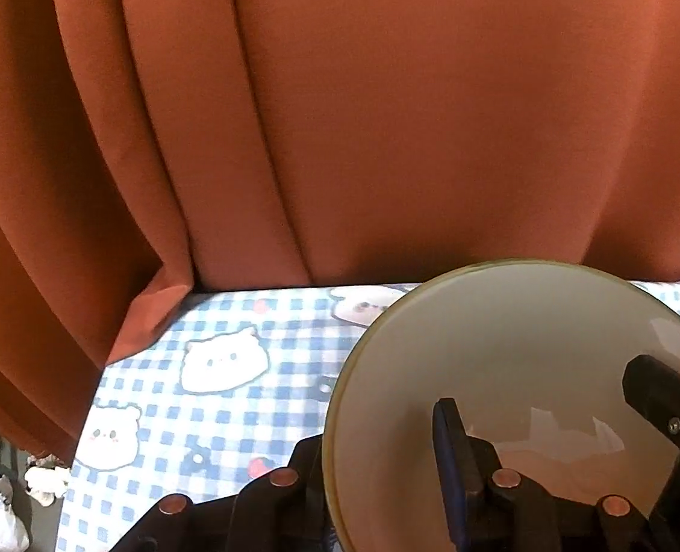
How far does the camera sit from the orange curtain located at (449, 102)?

28.1 cm

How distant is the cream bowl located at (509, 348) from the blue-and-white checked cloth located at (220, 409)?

29.0 cm

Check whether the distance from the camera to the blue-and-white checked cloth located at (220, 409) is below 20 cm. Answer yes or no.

no

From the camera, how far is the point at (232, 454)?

29.3 cm

